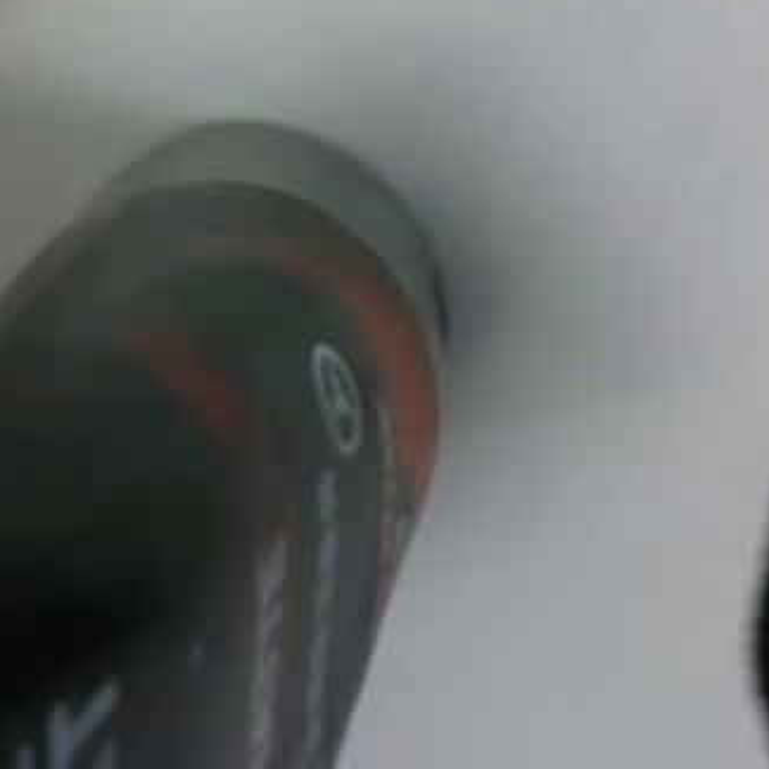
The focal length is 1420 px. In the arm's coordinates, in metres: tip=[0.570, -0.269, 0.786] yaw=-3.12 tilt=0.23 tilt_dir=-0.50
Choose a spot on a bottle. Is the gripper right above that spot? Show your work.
Bottle: pixel (191, 416)
Where the gripper would land: (315, 577)
Gap right in the image ≈ -0.004 m
Gap up in the image ≈ 0.024 m
Image right, in the arm's axes = (cos(yaw), sin(yaw)) = (cos(-3.12), sin(-3.12)) = (-1.000, -0.022)
Image up, in the arm's axes = (-sin(yaw), cos(yaw)) = (0.022, -1.000)
Move = gap right × image right + gap up × image up = -0.004 × (-1.000, -0.022) + 0.024 × (0.022, -1.000) = (0.005, -0.024) m
Goal = tip + move = (0.570, -0.269) + (0.005, -0.024) = (0.575, -0.293) m
Length of the move = √(0.005² + (-0.024)²) = 0.025 m
Lined up (within 0.02 m)? 0.025 ≥ 0.02, so no
